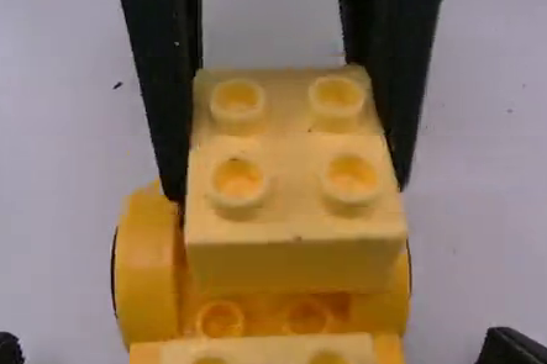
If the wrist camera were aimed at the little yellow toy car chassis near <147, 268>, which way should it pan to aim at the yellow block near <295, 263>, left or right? Right
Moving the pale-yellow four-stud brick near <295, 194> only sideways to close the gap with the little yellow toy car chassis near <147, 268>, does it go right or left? Left
